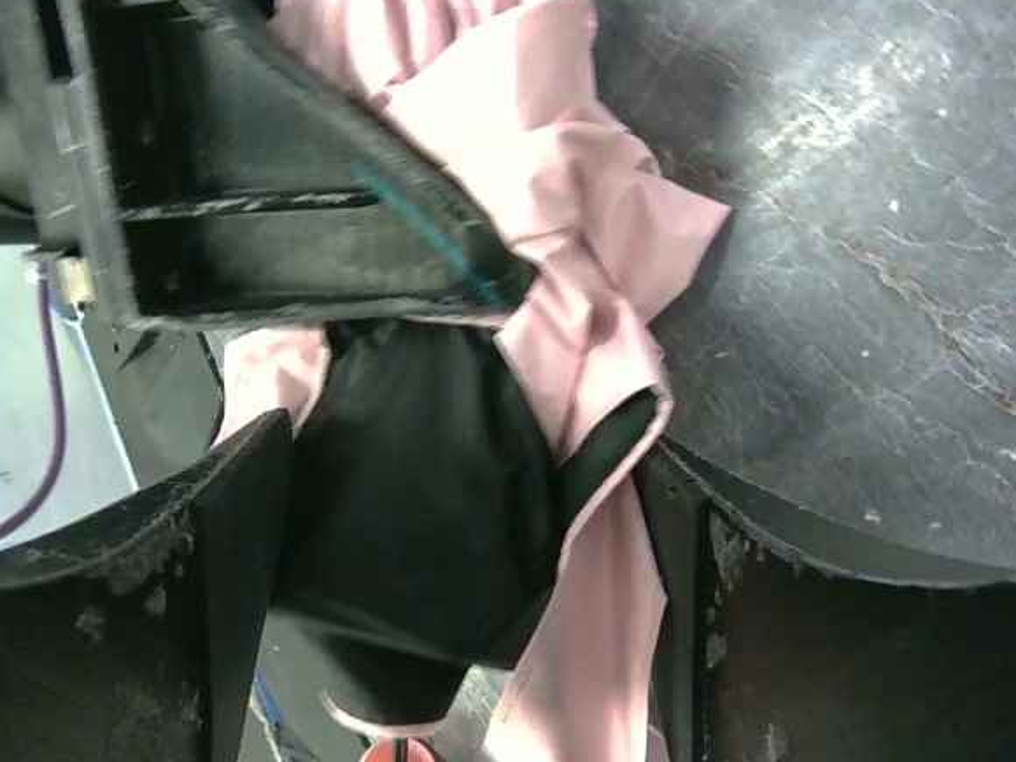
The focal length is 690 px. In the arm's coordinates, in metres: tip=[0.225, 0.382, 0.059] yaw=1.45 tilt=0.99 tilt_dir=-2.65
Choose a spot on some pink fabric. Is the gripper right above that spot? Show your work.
Pink fabric: pixel (468, 51)
Spot straight below the gripper: (449, 428)
Offset right in the picture ≈ 0.014 m
Offset up in the picture ≈ 0.074 m
Picture right, in the arm's axes = (cos(yaw), sin(yaw)) = (cos(1.45), sin(1.45)) = (0.121, 0.993)
Picture up, in the arm's axes = (-sin(yaw), cos(yaw)) = (-0.993, 0.121)
Move = offset right · picture right + offset up · picture up = 0.014 · (0.121, 0.993) + 0.074 · (-0.993, 0.121) = (-0.072, 0.023) m
New position = tip + move = (0.225, 0.382) + (-0.072, 0.023) = (0.153, 0.405) m
Length of the move = √((-0.072)² + 0.023²) = 0.076 m
Lined up (within 0.02 m)? 0.076 ≥ 0.02, so no
